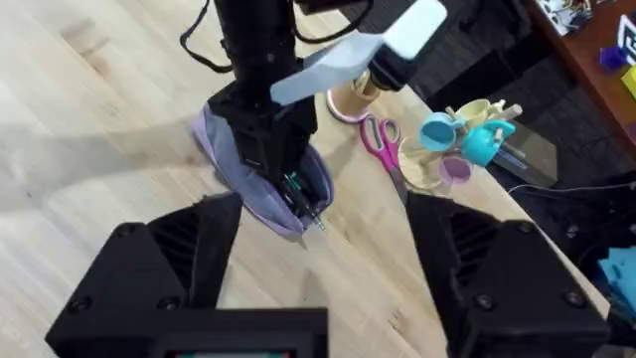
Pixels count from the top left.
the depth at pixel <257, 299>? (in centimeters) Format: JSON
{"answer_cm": 48.3}
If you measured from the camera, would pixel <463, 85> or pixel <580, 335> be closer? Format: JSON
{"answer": "pixel <580, 335>"}
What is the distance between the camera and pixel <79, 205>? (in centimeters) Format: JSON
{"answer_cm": 43.7}
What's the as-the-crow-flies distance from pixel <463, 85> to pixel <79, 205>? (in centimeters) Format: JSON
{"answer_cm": 149.5}
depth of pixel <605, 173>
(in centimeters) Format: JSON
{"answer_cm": 232.0}
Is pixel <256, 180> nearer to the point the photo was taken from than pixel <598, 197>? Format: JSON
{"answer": true}
